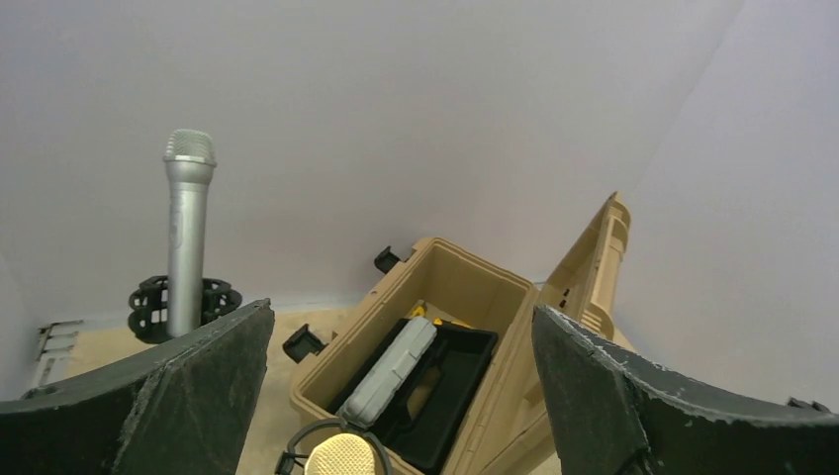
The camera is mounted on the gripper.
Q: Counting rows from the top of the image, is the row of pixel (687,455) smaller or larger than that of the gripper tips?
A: larger
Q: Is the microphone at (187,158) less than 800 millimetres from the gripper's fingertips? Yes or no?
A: yes
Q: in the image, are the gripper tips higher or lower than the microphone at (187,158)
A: lower
